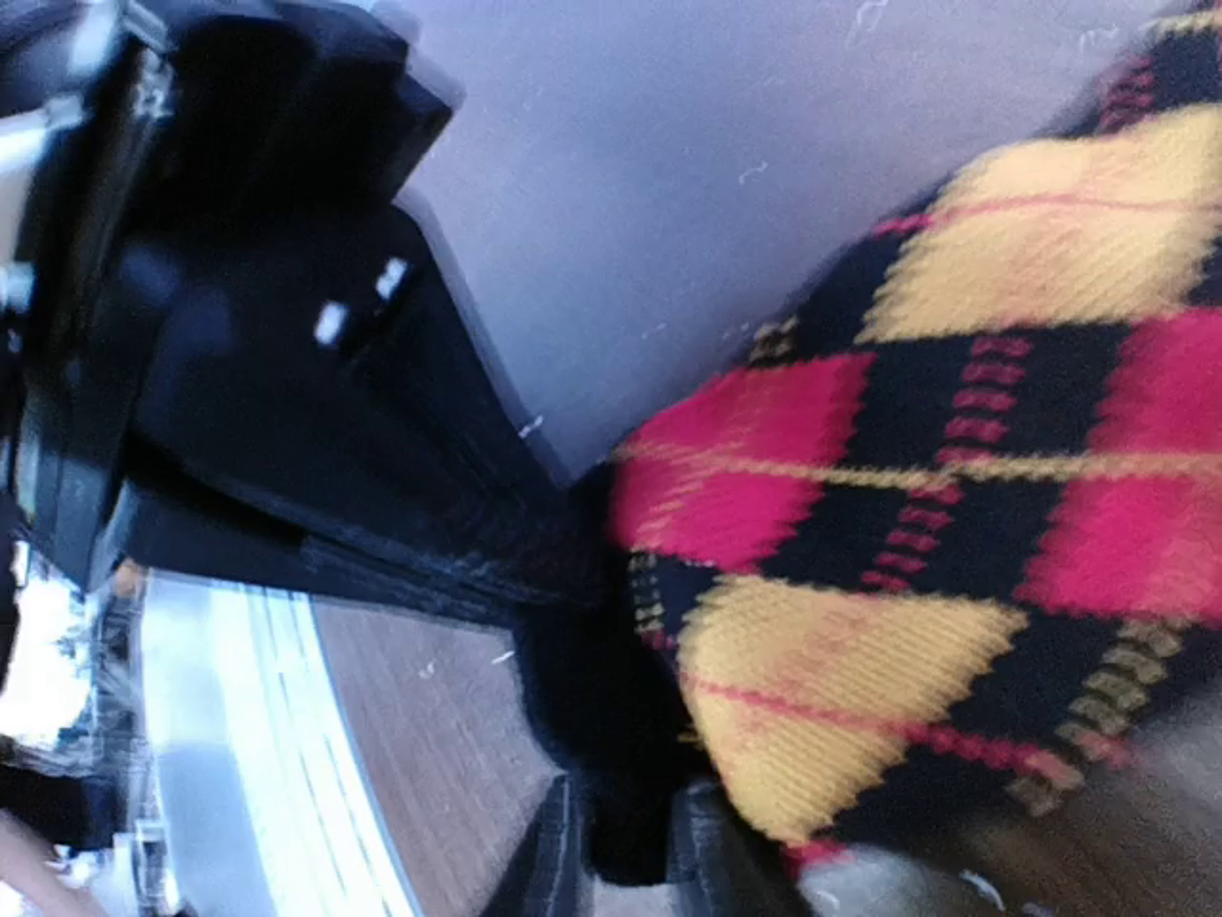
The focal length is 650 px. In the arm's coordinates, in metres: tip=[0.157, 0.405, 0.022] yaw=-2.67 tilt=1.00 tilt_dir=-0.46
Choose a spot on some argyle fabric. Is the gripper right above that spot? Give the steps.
Argyle fabric: pixel (923, 535)
Spot straight below the gripper: (631, 801)
Error right in the picture ≈ 0.049 m
Error up in the picture ≈ 0.036 m
Picture right, in the arm's axes = (cos(yaw), sin(yaw)) = (cos(-2.67), sin(-2.67)) = (-0.891, -0.454)
Picture up, in the arm's axes = (-sin(yaw), cos(yaw)) = (0.454, -0.891)
Move = error right × picture right + error up × picture up = 0.049 × (-0.891, -0.454) + 0.036 × (0.454, -0.891) = (-0.027, -0.054) m
New position = tip + move = (0.157, 0.405) + (-0.027, -0.054) = (0.130, 0.351) m
Length of the move = √((-0.027)² + (-0.054)²) = 0.060 m
Lined up (within 0.02 m)? 0.060 ≥ 0.02, so no
